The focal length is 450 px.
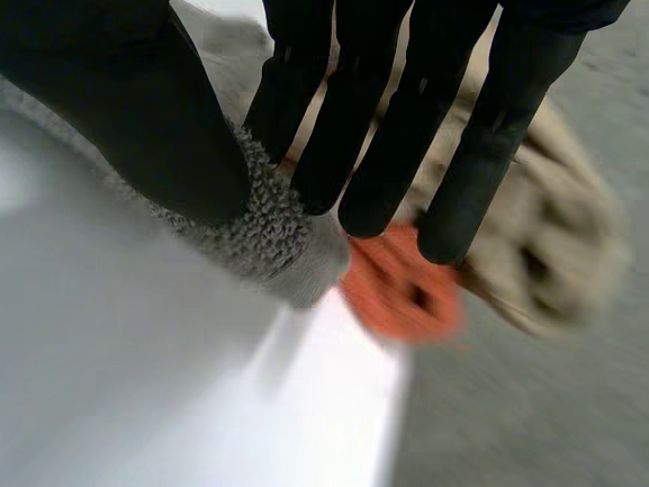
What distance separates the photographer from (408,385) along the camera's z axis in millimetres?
878

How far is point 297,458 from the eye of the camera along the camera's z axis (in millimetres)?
181

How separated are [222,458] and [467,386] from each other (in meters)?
0.776

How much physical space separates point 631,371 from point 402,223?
69.8 cm

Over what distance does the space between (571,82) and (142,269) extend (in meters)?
0.594

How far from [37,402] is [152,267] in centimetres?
6.2

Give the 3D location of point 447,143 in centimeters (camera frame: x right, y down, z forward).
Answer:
(5.7, -4.6, 20.8)

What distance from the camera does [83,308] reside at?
0.138 metres

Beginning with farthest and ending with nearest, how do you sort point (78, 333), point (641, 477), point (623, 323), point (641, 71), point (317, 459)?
1. point (641, 477)
2. point (623, 323)
3. point (641, 71)
4. point (317, 459)
5. point (78, 333)

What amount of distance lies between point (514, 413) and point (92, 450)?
0.871 metres

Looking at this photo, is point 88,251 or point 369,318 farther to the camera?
point 369,318

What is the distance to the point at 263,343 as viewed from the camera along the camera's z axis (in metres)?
0.193

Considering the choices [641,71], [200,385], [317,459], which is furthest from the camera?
[641,71]

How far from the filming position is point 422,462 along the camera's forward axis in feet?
3.209

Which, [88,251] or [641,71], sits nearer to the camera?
[88,251]

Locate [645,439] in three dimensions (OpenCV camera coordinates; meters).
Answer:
(0.556, 0.340, 0.778)

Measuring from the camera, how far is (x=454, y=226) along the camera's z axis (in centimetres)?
12.4

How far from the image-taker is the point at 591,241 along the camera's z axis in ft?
0.687

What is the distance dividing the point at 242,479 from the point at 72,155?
131 millimetres

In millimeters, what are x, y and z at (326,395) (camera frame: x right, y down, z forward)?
(1, 72, 208)

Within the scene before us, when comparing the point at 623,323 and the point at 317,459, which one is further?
the point at 623,323

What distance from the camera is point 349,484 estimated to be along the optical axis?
196 mm

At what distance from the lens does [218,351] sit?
17.2 cm
